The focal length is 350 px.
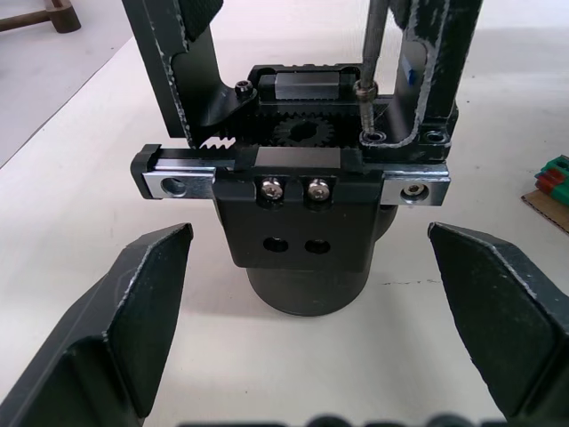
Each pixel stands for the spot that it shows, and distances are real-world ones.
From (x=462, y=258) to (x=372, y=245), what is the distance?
2.3 centimetres

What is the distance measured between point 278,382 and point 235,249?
0.05 metres

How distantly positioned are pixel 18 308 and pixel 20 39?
35.1cm

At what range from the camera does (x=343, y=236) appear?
3.12 inches

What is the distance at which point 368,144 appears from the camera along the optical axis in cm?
8.1

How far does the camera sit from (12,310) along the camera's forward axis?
5.30 inches

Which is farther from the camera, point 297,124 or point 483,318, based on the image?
point 297,124

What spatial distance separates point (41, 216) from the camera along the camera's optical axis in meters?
0.17

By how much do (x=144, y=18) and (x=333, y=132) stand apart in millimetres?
52

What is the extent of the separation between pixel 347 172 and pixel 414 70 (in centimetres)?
2.6

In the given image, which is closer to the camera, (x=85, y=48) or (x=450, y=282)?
(x=450, y=282)

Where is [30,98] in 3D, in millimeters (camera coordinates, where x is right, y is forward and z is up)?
(-194, 263, 87)

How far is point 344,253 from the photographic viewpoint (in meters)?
0.08

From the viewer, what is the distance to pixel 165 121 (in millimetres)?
88

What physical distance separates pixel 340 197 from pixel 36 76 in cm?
32.7

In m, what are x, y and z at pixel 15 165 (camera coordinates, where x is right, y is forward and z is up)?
(-0.160, 0.205, 0.028)

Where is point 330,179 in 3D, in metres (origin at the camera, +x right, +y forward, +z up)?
(0.010, 0.074, 0.007)

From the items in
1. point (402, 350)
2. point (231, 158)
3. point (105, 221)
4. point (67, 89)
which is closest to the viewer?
point (231, 158)

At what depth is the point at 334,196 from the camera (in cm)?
7.3

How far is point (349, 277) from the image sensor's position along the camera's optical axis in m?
0.11

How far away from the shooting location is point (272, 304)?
12.4 cm

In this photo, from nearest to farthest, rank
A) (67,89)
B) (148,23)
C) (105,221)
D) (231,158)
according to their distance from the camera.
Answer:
(148,23) → (231,158) → (105,221) → (67,89)

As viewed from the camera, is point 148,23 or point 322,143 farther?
point 322,143
